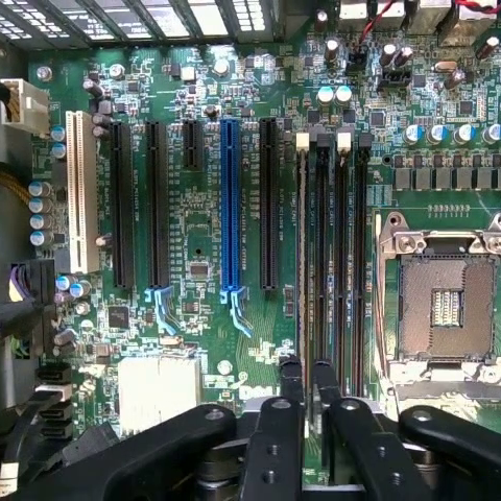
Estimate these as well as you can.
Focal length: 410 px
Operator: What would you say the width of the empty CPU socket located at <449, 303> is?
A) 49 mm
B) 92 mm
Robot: A
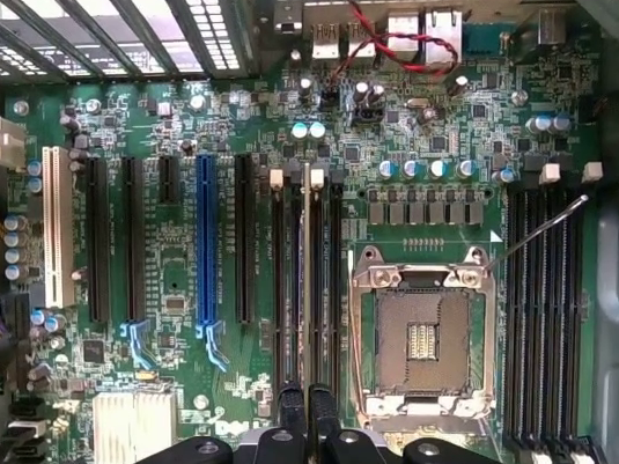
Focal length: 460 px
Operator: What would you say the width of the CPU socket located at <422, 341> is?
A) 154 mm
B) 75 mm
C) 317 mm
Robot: B
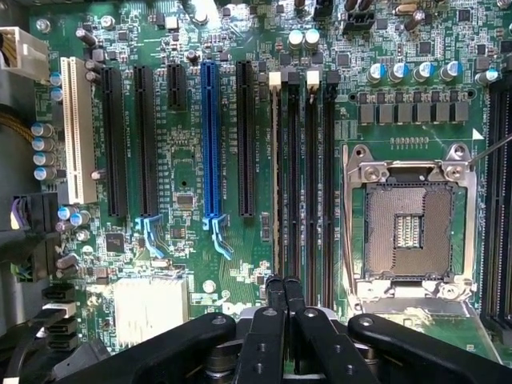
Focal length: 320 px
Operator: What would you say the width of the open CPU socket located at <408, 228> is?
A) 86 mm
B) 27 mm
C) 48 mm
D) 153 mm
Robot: C
